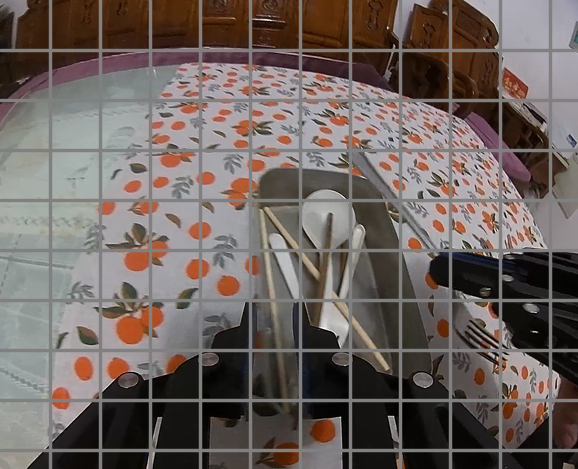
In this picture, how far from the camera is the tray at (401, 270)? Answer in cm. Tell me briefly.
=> About 21.1 centimeters.
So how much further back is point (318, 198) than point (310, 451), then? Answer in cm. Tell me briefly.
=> 11.2 centimeters behind.
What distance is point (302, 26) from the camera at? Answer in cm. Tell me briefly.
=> Close to 92.2 centimeters.
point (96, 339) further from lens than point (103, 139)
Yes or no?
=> no
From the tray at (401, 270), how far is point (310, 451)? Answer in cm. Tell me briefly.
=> Looks like 16.7 centimeters.
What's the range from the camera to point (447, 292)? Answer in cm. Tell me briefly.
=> The depth is 26.4 centimeters.
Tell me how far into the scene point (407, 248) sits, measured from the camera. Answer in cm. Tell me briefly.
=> That's 28.9 centimeters.
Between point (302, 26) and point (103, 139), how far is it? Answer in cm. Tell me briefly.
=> Around 106.8 centimeters.
